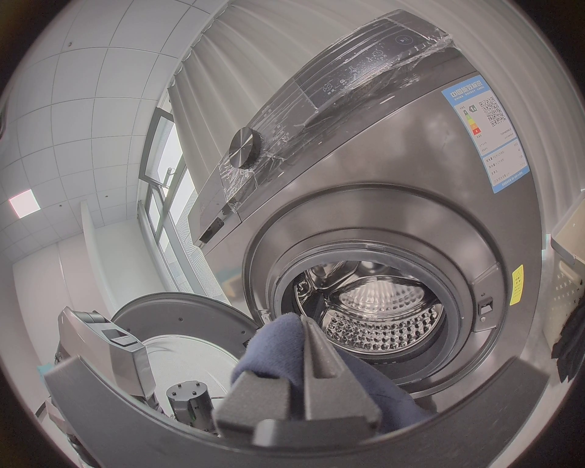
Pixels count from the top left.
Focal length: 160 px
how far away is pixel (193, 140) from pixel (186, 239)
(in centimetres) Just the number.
168.1
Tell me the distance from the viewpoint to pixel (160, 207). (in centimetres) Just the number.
233.9
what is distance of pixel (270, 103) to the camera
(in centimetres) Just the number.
17.9
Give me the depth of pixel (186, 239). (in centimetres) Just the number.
222.8
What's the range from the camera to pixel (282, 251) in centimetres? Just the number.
25.3
